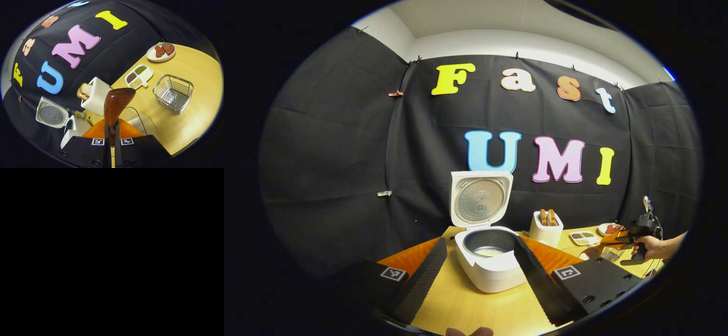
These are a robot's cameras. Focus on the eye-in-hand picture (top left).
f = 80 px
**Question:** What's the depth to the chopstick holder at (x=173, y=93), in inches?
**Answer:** 7.5 inches

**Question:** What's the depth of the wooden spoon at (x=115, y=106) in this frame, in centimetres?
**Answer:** 8.2 centimetres

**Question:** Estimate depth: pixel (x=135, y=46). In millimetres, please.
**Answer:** 563 millimetres

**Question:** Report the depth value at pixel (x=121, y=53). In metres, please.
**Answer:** 0.583 metres

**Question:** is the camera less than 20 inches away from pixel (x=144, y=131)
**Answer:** yes

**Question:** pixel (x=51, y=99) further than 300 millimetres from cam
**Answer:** yes

